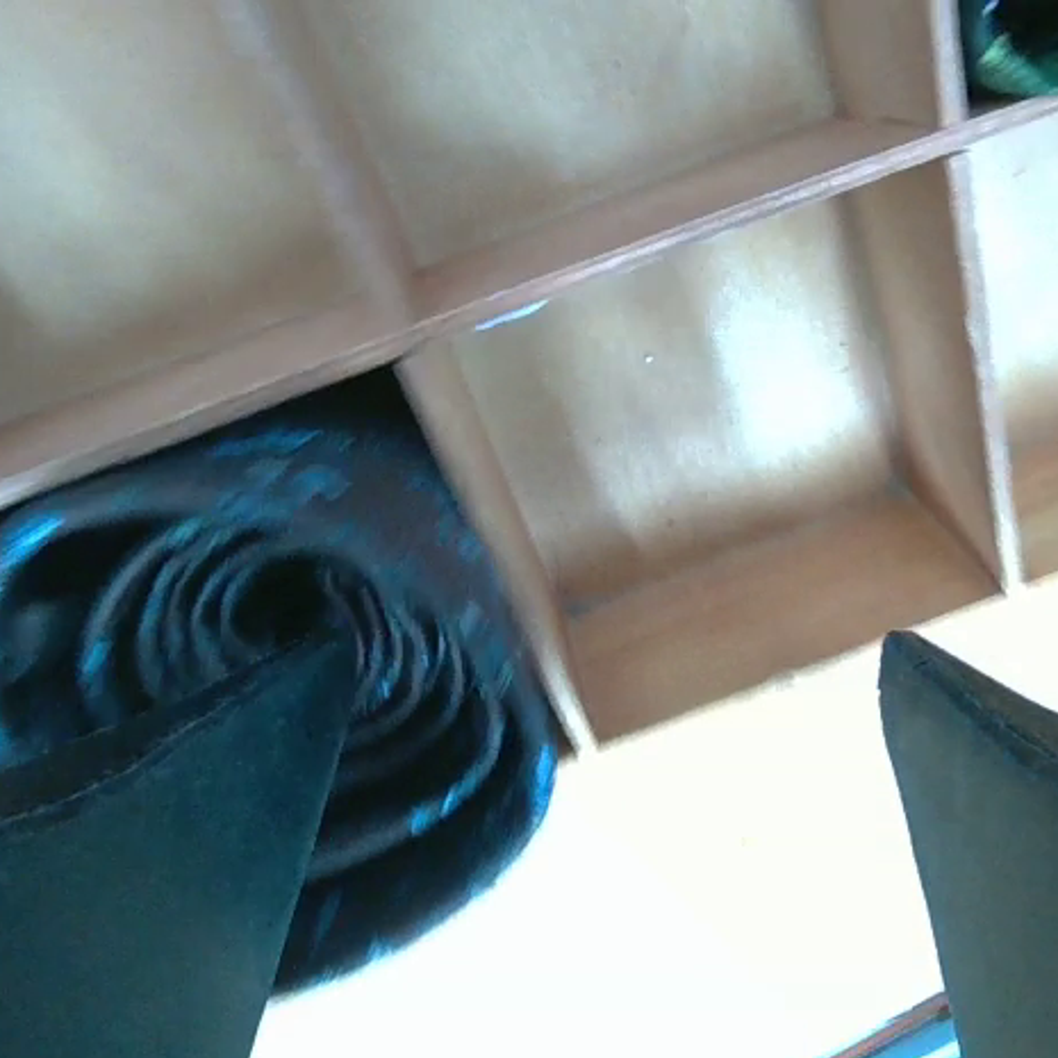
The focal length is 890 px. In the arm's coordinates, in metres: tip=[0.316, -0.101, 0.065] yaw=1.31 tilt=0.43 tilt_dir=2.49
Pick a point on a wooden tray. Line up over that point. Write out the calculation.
Wooden tray: at (888, 346)
Spot straight below the gripper: (580, 519)
Offset right in the image ≈ 0.067 m
Offset up in the image ≈ 0.037 m
Image right, in the arm's axes = (cos(yaw), sin(yaw)) = (cos(1.31), sin(1.31)) = (0.258, 0.966)
Image up, in the arm's axes = (-sin(yaw), cos(yaw)) = (-0.966, 0.258)
Move = offset right * image right + offset up * image up = 0.067 * (0.258, 0.966) + 0.037 * (-0.966, 0.258) = (-0.018, 0.074) m
New position = tip + move = (0.316, -0.101) + (-0.018, 0.074) = (0.298, -0.027) m
Length of the move = sqrt((-0.018)^2 + 0.074^2) = 0.076 m
Lined up before the move (within 0.02 m)? 0.076 >= 0.02, so no
